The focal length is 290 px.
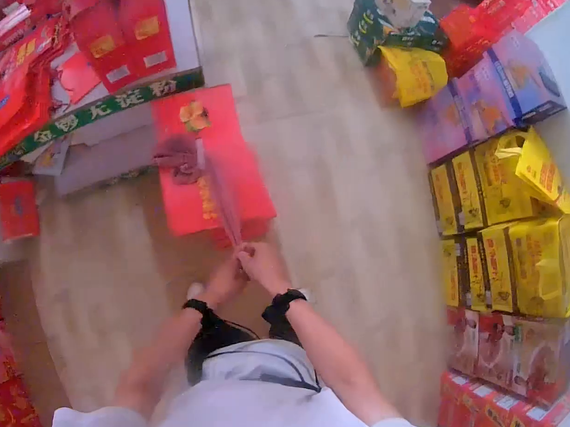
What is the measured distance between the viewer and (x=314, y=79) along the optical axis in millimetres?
1891

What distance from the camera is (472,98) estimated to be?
1245mm

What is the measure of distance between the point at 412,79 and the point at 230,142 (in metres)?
1.338

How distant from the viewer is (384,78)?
162.2 centimetres

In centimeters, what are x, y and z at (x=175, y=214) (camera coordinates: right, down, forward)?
(-28.5, 0.0, 70.4)

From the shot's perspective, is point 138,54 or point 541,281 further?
point 541,281

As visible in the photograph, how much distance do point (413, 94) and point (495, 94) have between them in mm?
545

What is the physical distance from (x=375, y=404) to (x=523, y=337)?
4.325ft

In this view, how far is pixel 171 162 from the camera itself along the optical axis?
2.373 feet

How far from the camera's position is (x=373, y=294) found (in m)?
1.670

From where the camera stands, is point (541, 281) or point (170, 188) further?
point (541, 281)

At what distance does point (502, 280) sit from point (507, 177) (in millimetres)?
526

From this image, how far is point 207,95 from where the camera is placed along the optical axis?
78.5 cm

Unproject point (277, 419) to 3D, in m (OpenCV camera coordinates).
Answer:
(-0.008, 0.249, 0.280)

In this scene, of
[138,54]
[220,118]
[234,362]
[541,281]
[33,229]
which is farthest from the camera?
[33,229]

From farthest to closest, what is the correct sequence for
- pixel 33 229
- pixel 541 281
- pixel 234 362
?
pixel 33 229 > pixel 541 281 > pixel 234 362

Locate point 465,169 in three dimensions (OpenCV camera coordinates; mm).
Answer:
(1060, -271, 1417)

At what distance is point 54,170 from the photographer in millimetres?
1231

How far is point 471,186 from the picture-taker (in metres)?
1.378

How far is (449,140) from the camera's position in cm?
148.3

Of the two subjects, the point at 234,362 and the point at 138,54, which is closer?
the point at 234,362

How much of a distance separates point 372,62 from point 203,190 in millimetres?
1557

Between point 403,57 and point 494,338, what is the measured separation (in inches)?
71.42
